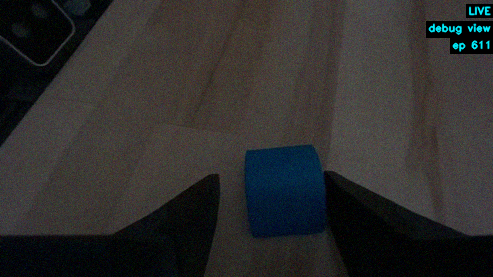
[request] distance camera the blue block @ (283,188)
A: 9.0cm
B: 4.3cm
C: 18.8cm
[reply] A
